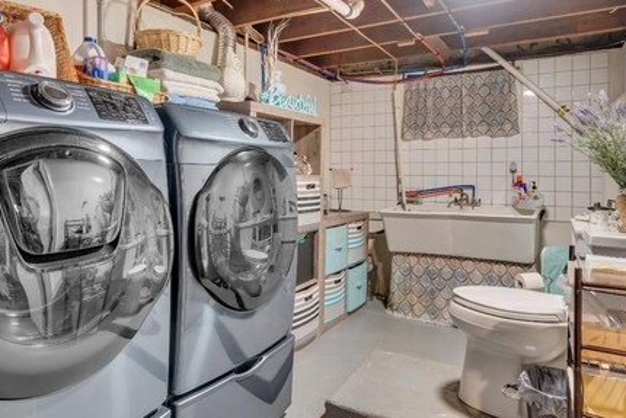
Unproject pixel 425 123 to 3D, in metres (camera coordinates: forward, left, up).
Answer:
(3.62, -1.02, 0.78)

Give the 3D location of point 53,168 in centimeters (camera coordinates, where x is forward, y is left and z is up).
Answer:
(95, 58, 10)

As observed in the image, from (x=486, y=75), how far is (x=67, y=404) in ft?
11.3

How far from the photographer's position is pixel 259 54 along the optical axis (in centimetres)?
309

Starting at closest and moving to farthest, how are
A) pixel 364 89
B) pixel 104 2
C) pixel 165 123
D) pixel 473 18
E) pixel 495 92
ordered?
pixel 165 123
pixel 104 2
pixel 473 18
pixel 495 92
pixel 364 89

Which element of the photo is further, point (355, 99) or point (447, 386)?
point (355, 99)

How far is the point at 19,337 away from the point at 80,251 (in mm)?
199

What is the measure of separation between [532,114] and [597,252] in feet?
6.34

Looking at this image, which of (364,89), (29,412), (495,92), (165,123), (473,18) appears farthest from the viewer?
(364,89)

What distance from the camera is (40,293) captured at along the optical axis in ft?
3.04

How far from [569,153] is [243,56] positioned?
2.60 metres

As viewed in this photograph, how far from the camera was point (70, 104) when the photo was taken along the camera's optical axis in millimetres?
1017

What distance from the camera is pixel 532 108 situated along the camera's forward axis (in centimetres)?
321

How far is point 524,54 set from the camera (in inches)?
127

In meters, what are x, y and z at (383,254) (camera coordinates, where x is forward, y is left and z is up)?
(3.88, -0.66, -0.41)

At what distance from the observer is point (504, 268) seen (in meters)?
3.10

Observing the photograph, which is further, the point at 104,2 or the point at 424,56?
the point at 424,56

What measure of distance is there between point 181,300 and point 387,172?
2.84 meters

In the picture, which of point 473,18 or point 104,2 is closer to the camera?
point 104,2

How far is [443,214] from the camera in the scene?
10.5 ft

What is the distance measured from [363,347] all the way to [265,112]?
167 cm

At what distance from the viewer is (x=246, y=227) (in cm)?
156

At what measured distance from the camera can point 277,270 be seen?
172 cm
